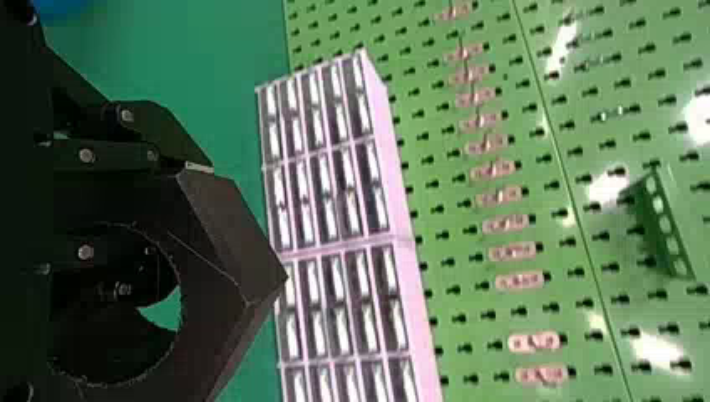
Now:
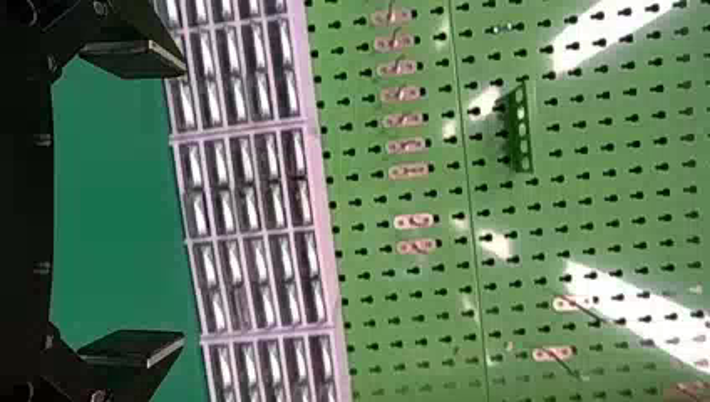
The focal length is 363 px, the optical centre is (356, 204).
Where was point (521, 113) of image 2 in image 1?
[659, 204]
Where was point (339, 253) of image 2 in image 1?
[444, 380]
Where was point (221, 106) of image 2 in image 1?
[314, 226]
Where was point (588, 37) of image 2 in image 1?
out of view
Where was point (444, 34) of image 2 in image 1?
[542, 129]
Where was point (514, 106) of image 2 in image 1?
[647, 197]
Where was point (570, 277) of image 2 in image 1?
out of view
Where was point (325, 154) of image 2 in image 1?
[422, 266]
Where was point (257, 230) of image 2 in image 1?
[348, 354]
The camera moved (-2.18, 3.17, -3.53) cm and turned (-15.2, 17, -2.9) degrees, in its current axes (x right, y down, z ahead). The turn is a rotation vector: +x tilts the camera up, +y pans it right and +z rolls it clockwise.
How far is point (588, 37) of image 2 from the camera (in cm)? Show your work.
Match in image 1: out of view, so can't triangulate
Depth by eye: about 67.7 cm
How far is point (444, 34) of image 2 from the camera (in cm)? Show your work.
Match in image 1: (542, 129)
Lens distortion: small
With the camera's turn undone = (542, 129) rotated by (15.2, -17, 2.9) degrees = (436, 41)
Parallax in x = 436 - 444 = -8 px, too small to triangulate
Depth by eye: about 69.3 cm
